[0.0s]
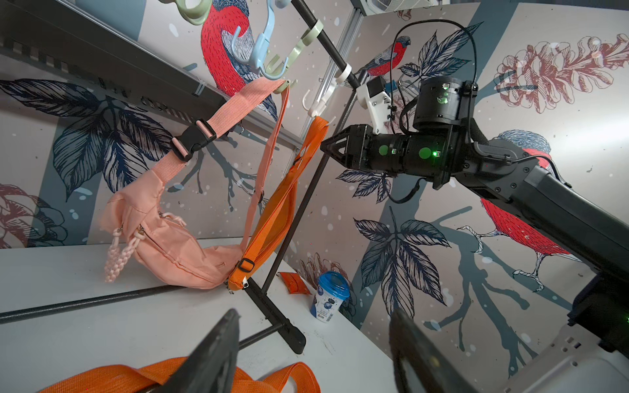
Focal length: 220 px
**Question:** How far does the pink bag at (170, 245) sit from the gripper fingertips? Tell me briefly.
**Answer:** 40.2cm, roughly.

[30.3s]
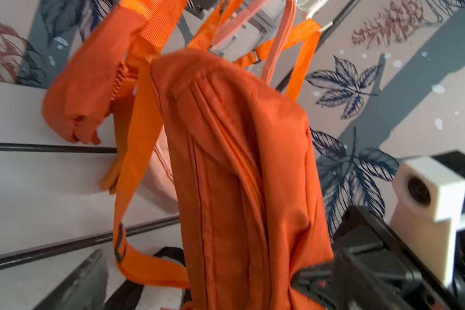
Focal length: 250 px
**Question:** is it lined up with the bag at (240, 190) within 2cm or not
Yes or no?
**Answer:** No

